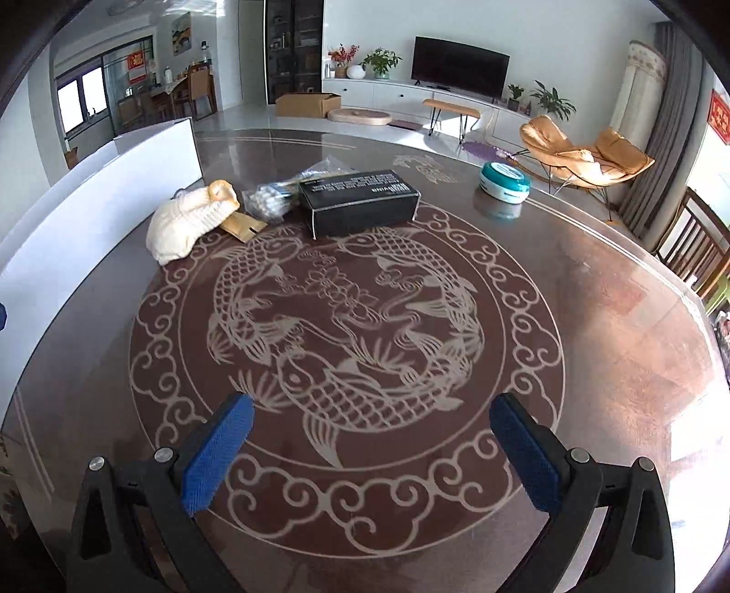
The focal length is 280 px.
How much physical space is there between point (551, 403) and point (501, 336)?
6.4cm

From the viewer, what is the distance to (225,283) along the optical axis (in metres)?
0.212

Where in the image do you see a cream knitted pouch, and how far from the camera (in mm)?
[187, 223], 206 mm

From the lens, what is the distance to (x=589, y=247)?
292mm

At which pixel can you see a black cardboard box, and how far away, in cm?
[361,200], 23.3 cm

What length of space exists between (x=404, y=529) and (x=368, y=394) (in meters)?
0.084

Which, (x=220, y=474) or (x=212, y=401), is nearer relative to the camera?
(x=220, y=474)

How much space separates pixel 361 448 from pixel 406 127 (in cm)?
266.5

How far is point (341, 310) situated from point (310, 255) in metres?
0.066

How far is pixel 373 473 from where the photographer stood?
136 millimetres

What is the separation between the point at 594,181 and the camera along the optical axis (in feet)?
3.666

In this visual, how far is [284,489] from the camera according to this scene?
126 mm

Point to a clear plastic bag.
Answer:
(273,200)

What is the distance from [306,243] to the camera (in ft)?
0.808

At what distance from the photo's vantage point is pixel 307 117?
89.33 inches

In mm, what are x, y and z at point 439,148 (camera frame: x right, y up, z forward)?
(532, 1267, 1846)

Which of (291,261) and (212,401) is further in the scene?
(291,261)

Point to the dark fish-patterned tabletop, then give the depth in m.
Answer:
(593, 319), 0.213 m

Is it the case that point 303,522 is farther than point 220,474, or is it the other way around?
point 303,522

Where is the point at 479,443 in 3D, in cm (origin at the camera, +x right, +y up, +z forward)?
(6.6, -7.8, 14.7)

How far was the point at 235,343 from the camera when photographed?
179 millimetres
